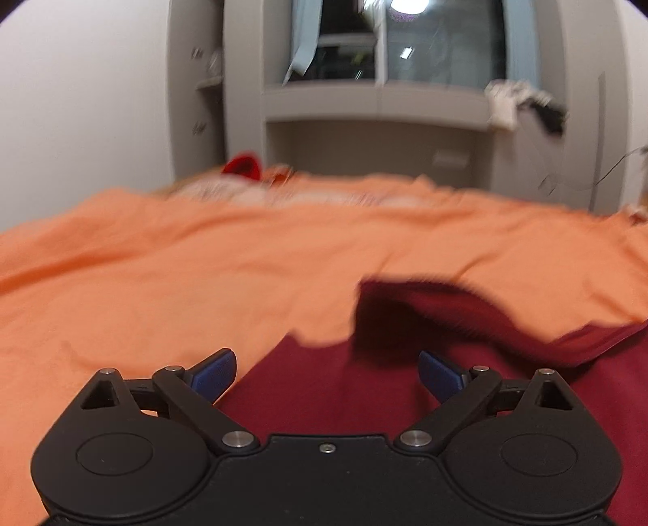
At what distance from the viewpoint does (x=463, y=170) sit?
197.8 centimetres

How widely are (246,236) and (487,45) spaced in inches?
104.07

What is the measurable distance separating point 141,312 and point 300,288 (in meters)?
0.174

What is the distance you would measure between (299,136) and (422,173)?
0.966 m

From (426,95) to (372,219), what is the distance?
4.437ft

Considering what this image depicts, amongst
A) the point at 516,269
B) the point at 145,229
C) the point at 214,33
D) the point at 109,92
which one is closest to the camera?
the point at 516,269

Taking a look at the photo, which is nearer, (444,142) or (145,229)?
(145,229)

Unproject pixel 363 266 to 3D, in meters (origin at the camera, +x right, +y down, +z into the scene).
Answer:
(0.040, -0.018, 0.378)

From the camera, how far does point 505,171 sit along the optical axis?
1447 mm

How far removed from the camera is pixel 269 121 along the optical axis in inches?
66.75

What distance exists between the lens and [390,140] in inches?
79.37

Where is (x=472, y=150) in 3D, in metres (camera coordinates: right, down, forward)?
(1.013, -0.949, 1.889)

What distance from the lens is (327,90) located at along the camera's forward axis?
148.6 centimetres

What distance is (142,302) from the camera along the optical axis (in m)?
0.280

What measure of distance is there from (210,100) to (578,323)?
7.662 ft

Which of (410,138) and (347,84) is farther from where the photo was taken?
(410,138)

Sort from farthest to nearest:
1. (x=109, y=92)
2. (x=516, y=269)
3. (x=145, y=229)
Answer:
(x=109, y=92), (x=145, y=229), (x=516, y=269)

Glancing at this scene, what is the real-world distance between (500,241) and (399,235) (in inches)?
6.51

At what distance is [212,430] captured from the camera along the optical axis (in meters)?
0.062

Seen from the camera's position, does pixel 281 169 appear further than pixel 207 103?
No

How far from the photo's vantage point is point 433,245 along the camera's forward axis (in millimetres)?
417

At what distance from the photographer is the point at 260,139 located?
1700 millimetres

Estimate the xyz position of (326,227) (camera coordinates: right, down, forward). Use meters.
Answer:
(-0.008, -0.081, 0.455)
